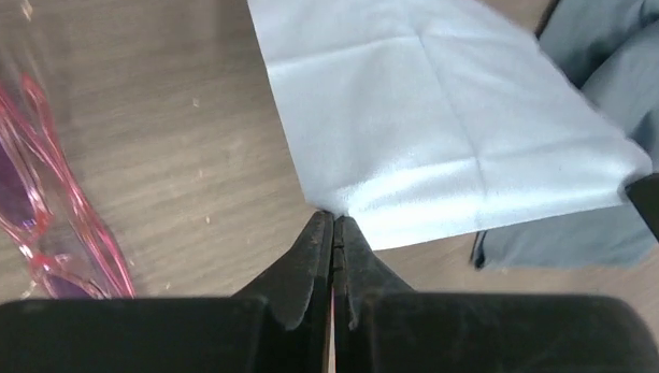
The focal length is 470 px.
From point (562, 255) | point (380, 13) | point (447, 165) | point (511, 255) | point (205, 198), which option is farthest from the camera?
point (562, 255)

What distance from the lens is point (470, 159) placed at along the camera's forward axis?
155 mm

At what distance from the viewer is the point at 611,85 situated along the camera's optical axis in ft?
1.020

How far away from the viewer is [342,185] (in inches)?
5.73

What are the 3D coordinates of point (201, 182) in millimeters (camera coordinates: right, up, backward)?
(-65, 3, -238)

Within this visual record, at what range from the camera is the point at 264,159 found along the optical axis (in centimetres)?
24.9

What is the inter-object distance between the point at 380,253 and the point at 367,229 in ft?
0.531

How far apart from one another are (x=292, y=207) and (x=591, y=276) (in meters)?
0.331

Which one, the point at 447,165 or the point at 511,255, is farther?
the point at 511,255

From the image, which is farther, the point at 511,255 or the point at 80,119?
the point at 511,255

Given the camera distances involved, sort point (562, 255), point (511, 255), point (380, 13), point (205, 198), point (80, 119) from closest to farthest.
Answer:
point (380, 13) → point (80, 119) → point (205, 198) → point (511, 255) → point (562, 255)

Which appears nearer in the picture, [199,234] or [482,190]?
[482,190]

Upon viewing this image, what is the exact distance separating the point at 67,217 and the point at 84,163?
0.027 metres

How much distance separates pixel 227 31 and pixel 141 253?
119 millimetres

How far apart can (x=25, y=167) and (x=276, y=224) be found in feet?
0.409

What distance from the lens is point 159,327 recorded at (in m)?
0.034

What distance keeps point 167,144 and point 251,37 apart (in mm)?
66

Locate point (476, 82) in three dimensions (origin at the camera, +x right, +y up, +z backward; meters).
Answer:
(0.055, 0.039, -0.170)

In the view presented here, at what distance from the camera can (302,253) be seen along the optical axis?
0.347ft

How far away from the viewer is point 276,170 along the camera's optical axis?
0.254 m

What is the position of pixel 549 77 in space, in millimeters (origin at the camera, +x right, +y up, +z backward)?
(88, 44, -182)

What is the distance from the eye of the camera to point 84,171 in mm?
213

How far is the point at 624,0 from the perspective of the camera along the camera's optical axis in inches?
12.23
